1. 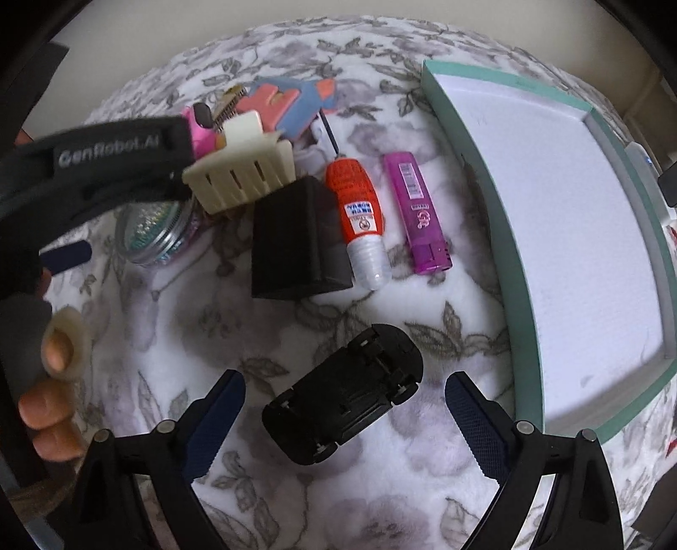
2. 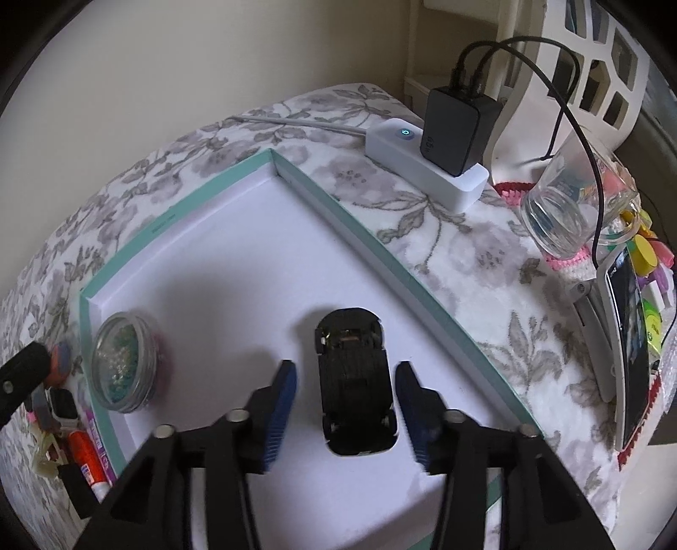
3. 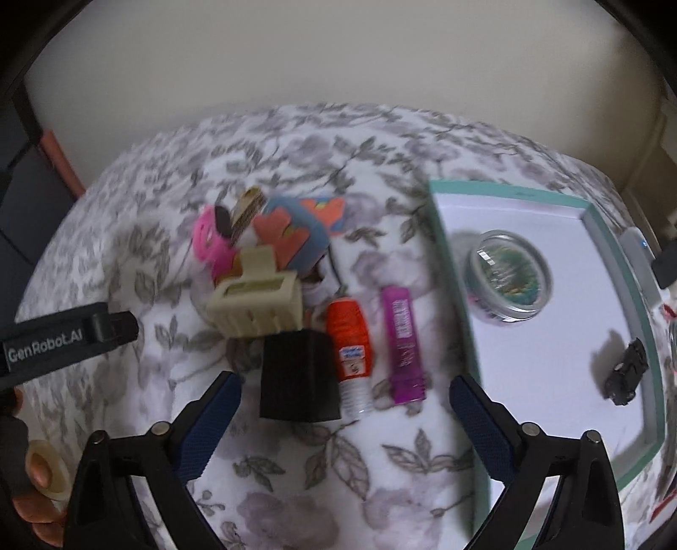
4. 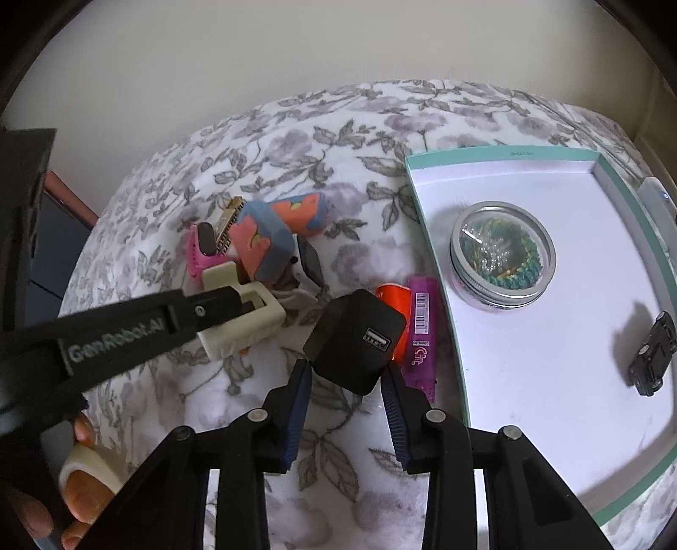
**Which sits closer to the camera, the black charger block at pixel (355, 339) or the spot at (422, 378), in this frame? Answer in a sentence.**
That's the black charger block at pixel (355, 339).

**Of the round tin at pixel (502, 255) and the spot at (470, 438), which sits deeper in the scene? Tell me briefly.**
the round tin at pixel (502, 255)

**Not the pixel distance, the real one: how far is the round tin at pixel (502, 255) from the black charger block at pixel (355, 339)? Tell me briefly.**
0.106 meters or so.

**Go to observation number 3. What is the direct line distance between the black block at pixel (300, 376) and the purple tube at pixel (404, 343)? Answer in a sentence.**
I'd say 0.069 meters.

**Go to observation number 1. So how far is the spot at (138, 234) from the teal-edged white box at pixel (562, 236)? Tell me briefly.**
Estimated: 0.286 meters.

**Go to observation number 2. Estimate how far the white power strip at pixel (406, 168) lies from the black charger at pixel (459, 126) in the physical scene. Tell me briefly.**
0.071 meters

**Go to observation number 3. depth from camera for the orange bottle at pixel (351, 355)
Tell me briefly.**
About 0.151 meters from the camera.

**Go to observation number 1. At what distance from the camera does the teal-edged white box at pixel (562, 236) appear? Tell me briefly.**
0.127 meters or so.

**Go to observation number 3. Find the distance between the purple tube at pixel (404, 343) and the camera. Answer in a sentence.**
It's roughly 0.160 meters from the lens.

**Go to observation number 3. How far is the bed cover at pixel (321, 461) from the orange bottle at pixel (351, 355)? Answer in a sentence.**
It comes to 0.071 meters.

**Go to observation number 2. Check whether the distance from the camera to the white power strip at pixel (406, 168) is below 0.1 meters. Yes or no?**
no

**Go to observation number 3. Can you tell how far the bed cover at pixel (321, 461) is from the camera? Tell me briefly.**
0.139 meters or so.

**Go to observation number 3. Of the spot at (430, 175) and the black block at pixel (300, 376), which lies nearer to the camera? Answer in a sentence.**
The black block at pixel (300, 376) is closest.

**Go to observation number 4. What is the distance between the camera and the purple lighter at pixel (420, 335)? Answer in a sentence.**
I'd estimate 0.148 meters.

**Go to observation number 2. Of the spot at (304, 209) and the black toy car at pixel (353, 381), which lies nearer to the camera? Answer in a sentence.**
It looks like the black toy car at pixel (353, 381) is nearer.

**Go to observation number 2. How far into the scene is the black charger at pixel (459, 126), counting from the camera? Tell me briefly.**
0.136 meters or so.

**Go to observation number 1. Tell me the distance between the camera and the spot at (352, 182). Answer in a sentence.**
I'd estimate 0.128 meters.

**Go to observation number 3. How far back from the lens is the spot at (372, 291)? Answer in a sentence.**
It's 0.191 meters away.

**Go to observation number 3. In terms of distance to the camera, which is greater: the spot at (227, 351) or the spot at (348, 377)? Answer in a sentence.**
The farther one is the spot at (227, 351).

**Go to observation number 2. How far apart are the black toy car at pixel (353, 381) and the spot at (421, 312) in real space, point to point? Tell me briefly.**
~0.061 meters

